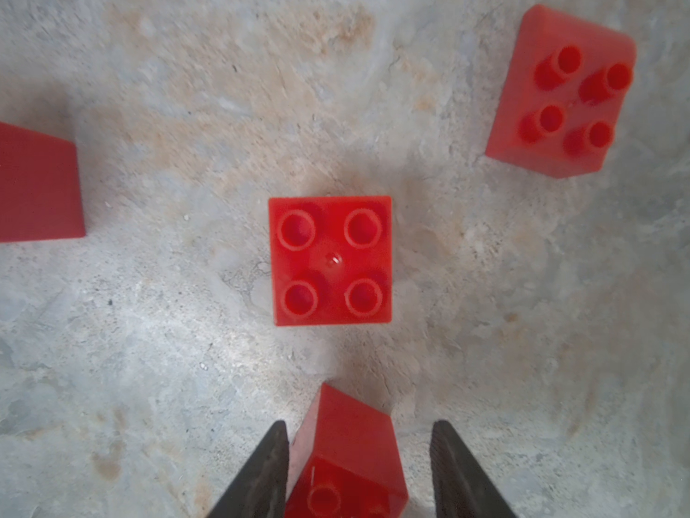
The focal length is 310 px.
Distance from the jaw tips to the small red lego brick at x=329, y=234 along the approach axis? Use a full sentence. Counting only the direction the gripper points, the small red lego brick at x=329, y=234 is ahead of the jaw tips by 1 centimeter.
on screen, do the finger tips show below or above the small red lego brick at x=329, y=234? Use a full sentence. In the photo, the finger tips are below the small red lego brick at x=329, y=234.
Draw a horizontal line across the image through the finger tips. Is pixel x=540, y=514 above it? No.
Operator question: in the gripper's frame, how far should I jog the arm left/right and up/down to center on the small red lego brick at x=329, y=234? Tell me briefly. You'd move 0.009 m left and 0.057 m up.
